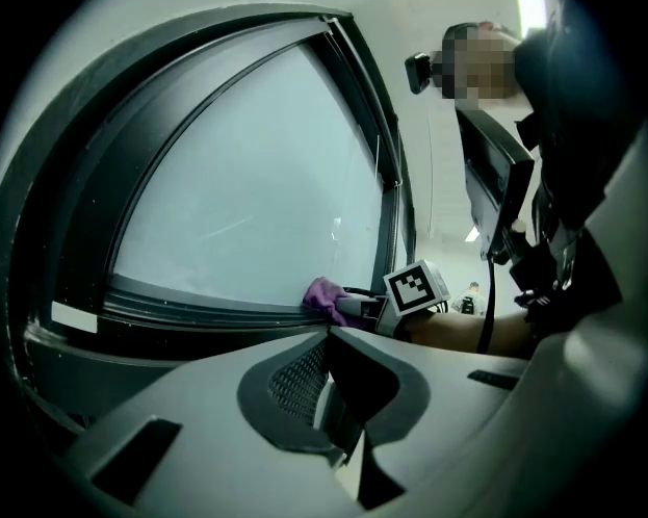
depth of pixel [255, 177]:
0.218m.
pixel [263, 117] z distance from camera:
0.208m.
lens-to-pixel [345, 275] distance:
0.503m.
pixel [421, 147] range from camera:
1.331m.
